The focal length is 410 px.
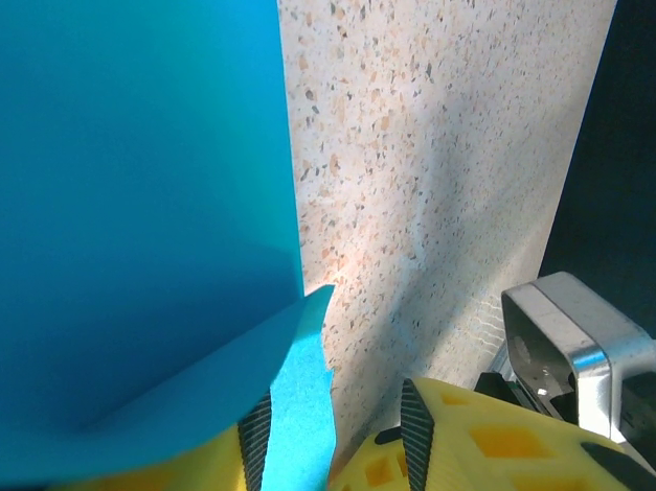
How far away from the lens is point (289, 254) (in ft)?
0.31

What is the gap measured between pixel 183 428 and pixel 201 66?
60 mm

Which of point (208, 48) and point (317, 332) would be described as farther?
point (317, 332)

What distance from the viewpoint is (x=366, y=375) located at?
157 mm

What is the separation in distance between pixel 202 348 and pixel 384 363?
106 millimetres

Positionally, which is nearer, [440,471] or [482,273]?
[440,471]

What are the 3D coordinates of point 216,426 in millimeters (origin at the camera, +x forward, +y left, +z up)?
(66, 18, -30)

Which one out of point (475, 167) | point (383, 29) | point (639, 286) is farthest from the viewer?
point (639, 286)

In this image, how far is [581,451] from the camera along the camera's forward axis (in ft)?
0.19

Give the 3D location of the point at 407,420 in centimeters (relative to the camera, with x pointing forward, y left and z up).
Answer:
(8.8, -1.7, -3.8)

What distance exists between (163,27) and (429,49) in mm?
89

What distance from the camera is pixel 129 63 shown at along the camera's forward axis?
0.06m

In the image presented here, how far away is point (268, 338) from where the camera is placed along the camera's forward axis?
0.293 ft

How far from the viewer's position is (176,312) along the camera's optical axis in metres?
0.07

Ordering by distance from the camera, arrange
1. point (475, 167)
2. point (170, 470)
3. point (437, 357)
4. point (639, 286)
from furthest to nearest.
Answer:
point (639, 286) → point (437, 357) → point (475, 167) → point (170, 470)

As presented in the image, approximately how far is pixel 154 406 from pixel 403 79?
101 millimetres

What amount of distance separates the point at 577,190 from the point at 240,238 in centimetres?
55.5

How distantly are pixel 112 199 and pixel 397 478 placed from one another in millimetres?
138

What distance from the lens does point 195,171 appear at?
67mm

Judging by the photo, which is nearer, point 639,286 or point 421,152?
point 421,152

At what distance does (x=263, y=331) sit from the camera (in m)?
0.09

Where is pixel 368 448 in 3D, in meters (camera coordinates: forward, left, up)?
(0.159, -0.016, -0.080)

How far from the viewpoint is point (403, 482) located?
5.65 inches
